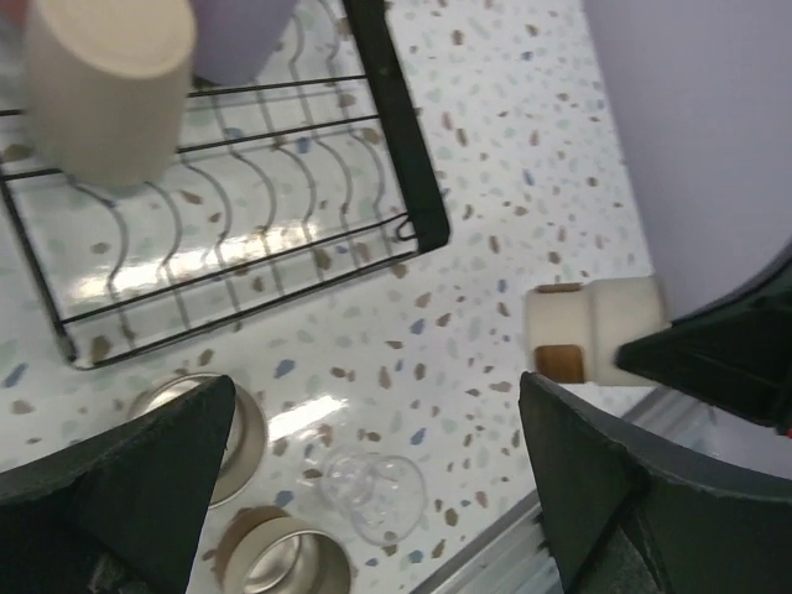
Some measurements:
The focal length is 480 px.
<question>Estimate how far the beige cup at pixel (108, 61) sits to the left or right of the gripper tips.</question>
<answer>left by 11.4 cm</answer>
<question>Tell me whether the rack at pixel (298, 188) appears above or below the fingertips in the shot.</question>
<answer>above</answer>
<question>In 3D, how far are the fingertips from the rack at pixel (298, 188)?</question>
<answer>approximately 29.3 cm</answer>
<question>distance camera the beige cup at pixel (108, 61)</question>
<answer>approximately 19.9 cm</answer>
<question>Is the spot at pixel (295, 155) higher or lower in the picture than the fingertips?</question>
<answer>higher</answer>
